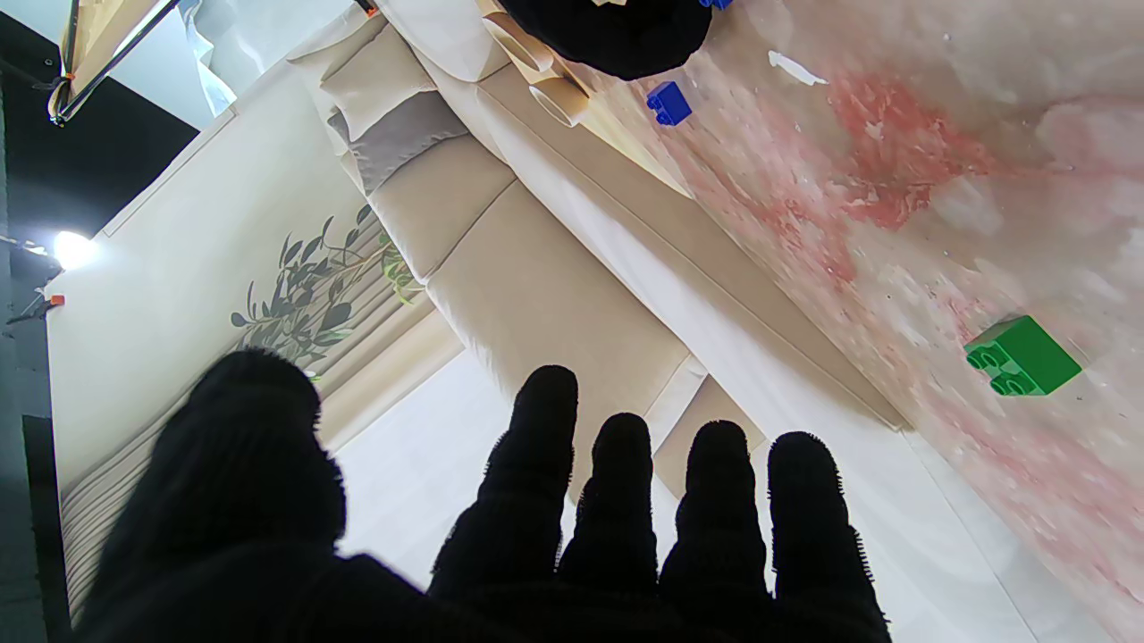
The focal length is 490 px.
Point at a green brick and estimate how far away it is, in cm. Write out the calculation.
Position in the image: (1021, 356)
Endpoints: (992, 387), (1048, 335)
Apparent span = √((1048 - 992)² + (387 - 335)²) = 76 px
Real span ≈ 3.4 cm
Depth = focal length · real span / apparent span = 490 · 3.4 / 76 = 21.9 cm
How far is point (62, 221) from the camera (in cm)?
240.0
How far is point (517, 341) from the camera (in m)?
0.626
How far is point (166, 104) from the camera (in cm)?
265.3
